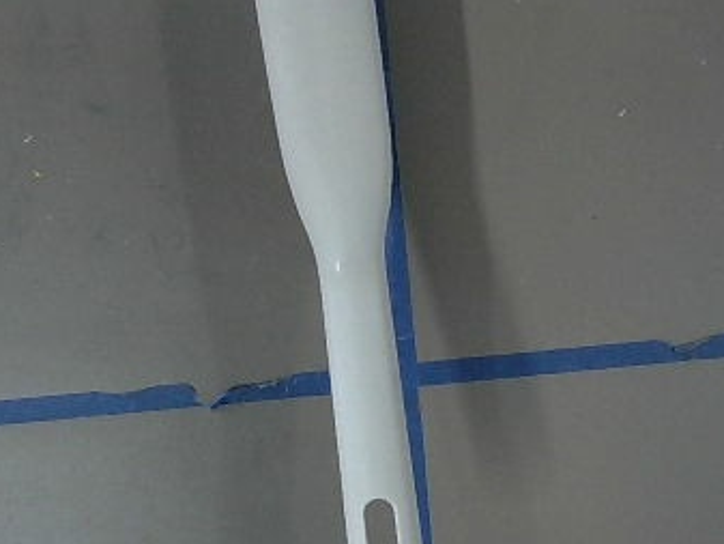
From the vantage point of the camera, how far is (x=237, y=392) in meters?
0.40

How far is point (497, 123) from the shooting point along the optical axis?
0.39 meters

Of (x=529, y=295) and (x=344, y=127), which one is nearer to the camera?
(x=344, y=127)

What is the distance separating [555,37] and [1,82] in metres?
0.21

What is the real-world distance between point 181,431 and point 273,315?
0.198ft

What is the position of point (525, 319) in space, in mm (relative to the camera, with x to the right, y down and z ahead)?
(65, 19, 394)

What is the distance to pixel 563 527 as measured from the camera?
1.325 ft

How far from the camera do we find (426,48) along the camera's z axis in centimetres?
38.2

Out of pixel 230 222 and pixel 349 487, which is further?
pixel 230 222

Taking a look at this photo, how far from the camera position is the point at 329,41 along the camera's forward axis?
0.33 metres

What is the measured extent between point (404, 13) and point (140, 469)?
0.679 ft

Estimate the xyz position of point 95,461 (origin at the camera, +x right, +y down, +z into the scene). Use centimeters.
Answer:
(-10.7, 7.6, 40.2)

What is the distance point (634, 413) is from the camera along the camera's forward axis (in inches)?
15.70

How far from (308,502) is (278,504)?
0.040 feet

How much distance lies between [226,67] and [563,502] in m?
0.22

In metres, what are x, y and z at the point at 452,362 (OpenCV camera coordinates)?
(0.036, 0.036, 0.396)

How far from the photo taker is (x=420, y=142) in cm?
38.6

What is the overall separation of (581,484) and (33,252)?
0.24 meters

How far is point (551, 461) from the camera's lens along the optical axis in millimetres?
401

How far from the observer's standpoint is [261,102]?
0.39 metres

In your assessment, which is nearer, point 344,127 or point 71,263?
point 344,127
